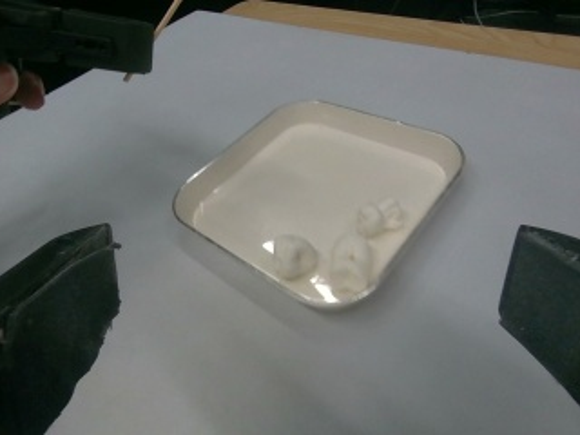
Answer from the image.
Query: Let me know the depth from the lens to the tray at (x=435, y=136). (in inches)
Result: About 10.3 in
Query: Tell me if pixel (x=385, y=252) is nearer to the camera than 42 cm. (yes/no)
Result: Yes
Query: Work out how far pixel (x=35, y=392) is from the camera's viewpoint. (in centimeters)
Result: About 5.8 cm
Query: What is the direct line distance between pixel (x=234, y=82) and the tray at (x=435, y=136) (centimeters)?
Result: About 22.2 cm
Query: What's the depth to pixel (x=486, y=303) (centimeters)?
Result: About 19.8 cm
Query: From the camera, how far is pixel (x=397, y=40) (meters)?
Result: About 0.442 m
